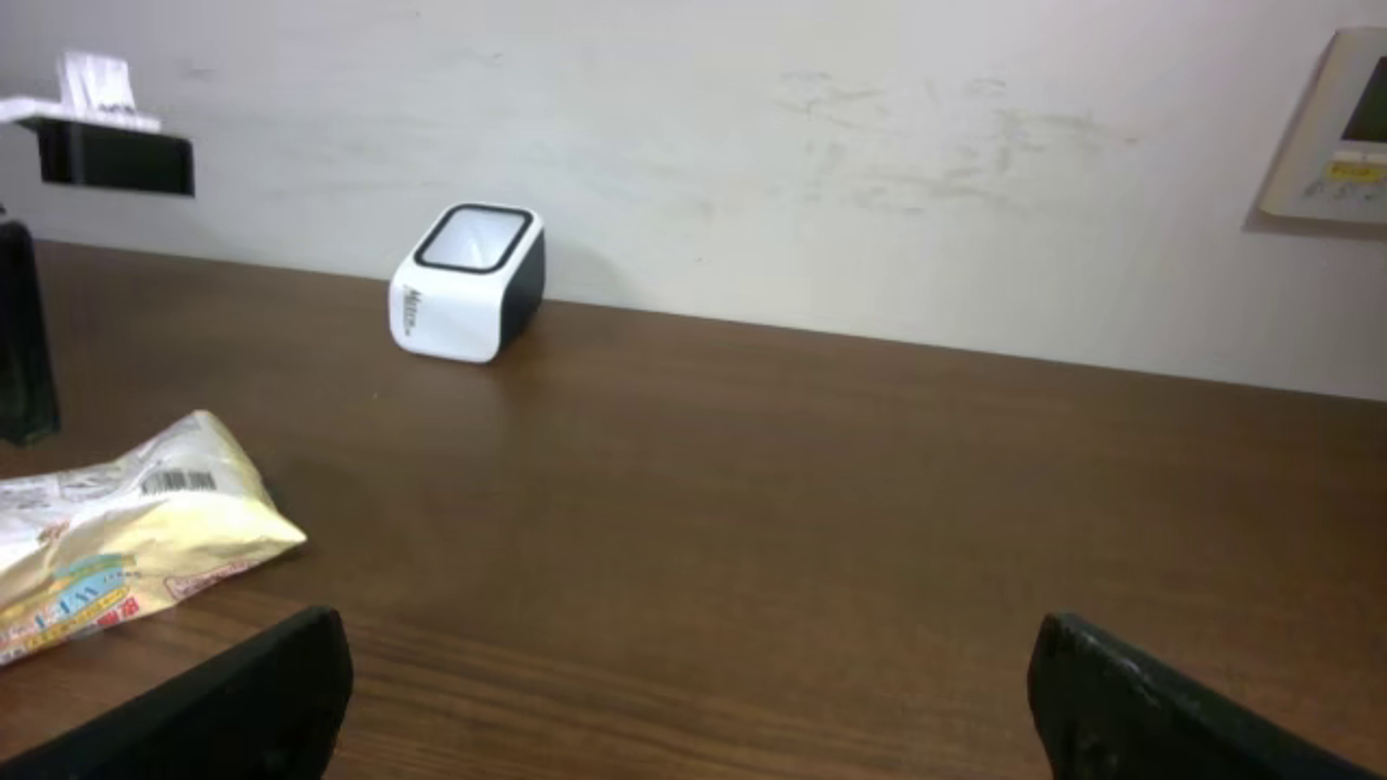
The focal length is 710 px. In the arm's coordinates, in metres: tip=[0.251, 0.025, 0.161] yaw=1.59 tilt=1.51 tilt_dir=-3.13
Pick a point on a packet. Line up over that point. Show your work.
Packet: at (131, 529)
Going straight down, the gripper lands: below the image
Gap right in the image: about -0.234 m
Gap up in the image: about 0.167 m
Image right, in the arm's axes = (cos(yaw), sin(yaw)) = (cos(1.59), sin(1.59)) = (-0.019, 1.000)
Image up, in the arm's axes = (-sin(yaw), cos(yaw)) = (-1.000, -0.019)
Move = gap right * image right + gap up * image up = -0.234 * (-0.019, 1.000) + 0.167 * (-1.000, -0.019) = (-0.163, -0.237) m
Goal = tip + move = (0.251, 0.025) + (-0.163, -0.237) = (0.088, -0.212) m
Distance to move = sqrt((-0.163)^2 + (-0.237)^2) = 0.288 m
Lined up before moving (within 0.02 m)? 0.288 >= 0.02, so no
